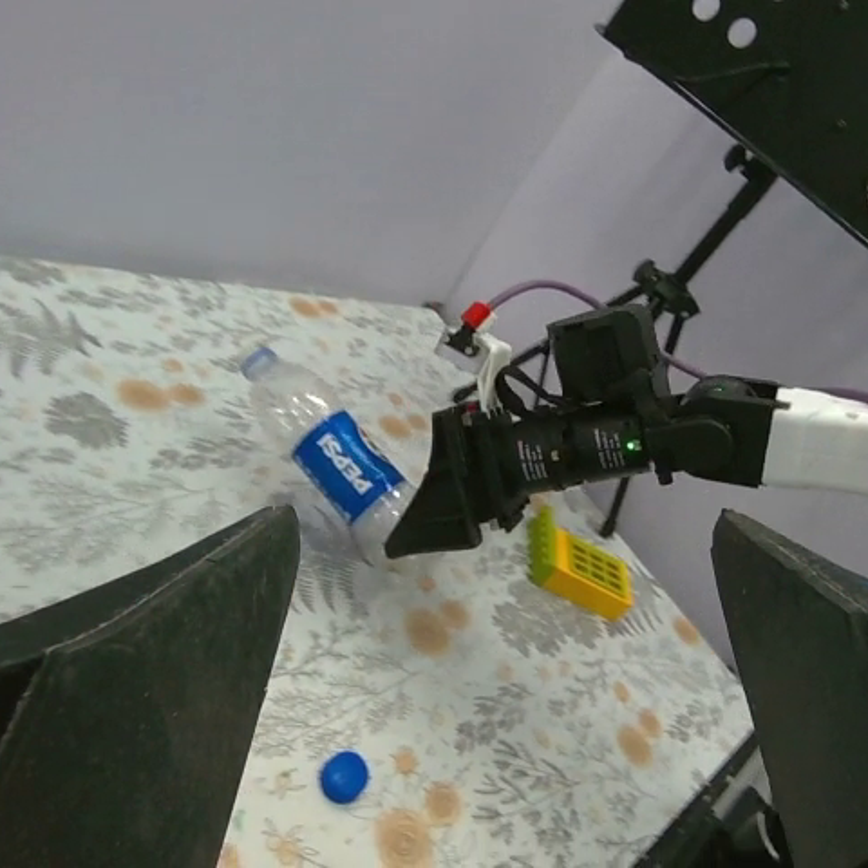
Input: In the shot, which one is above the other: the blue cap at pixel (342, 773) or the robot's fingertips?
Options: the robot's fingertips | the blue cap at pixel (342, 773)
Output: the robot's fingertips
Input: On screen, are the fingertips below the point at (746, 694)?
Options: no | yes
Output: no
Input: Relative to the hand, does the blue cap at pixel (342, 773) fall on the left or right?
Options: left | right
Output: left
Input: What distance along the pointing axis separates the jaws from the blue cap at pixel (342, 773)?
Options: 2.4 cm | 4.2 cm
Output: 4.2 cm
